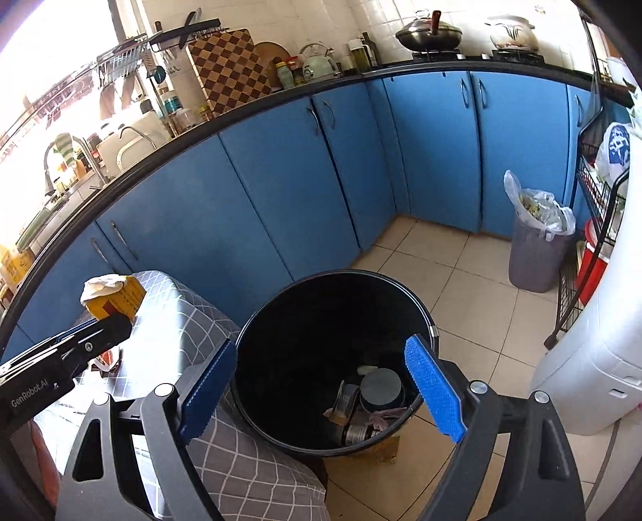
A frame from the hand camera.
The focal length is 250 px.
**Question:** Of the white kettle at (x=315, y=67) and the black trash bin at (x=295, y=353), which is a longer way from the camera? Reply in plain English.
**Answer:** It's the white kettle.

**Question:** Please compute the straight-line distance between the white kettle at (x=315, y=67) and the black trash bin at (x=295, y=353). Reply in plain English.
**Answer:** Around 1.291 metres.

